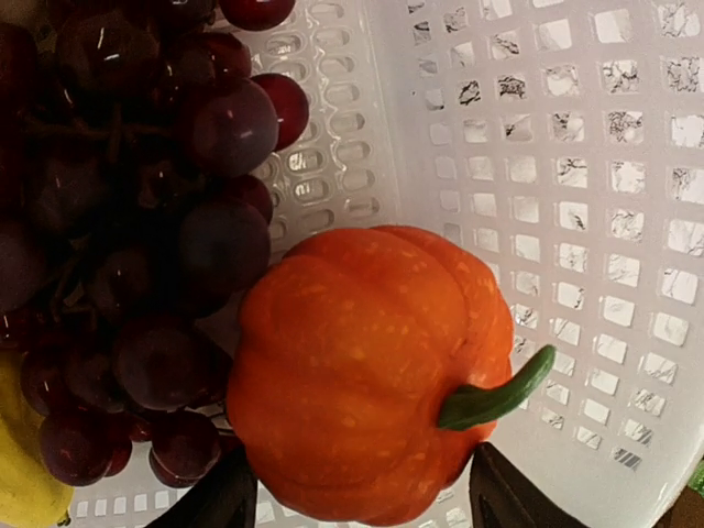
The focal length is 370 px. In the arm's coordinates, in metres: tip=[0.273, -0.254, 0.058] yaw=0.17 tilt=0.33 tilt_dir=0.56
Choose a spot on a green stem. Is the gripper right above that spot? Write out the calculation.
Green stem: at (473, 406)
Where the gripper would land: (362, 464)
Offset right in the image ≈ 0.018 m
Offset up in the image ≈ 0.030 m
Image right, in the arm's axes = (cos(yaw), sin(yaw)) = (cos(0.17), sin(0.17)) = (0.986, 0.169)
Image up, in the arm's axes = (-sin(yaw), cos(yaw)) = (-0.169, 0.986)
Move = offset right · image right + offset up · image up = 0.018 · (0.986, 0.169) + 0.030 · (-0.169, 0.986) = (0.013, 0.033) m
Goal = tip + move = (0.273, -0.254) + (0.013, 0.033) = (0.286, -0.221) m
Length of the move = √(0.013² + 0.033²) = 0.035 m
Lined up (within 0.02 m)? 0.035 ≥ 0.02, so no
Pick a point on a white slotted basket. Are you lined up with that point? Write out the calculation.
White slotted basket: at (421, 132)
Where the gripper would land: (362, 464)
Offset right in the image ≈ 0.039 m
Offset up in the image ≈ 0.088 m
Image right, in the arm's axes = (cos(yaw), sin(yaw)) = (cos(0.17), sin(0.17)) = (0.986, 0.169)
Image up, in the arm's axes = (-sin(yaw), cos(yaw)) = (-0.169, 0.986)
Move = offset right · image right + offset up · image up = 0.039 · (0.986, 0.169) + 0.088 · (-0.169, 0.986) = (0.024, 0.093) m
Goal = tip + move = (0.273, -0.254) + (0.024, 0.093) = (0.297, -0.161) m
Length of the move = √(0.024² + 0.093²) = 0.096 m
Lined up (within 0.02 m)? 0.096 ≥ 0.02, so no
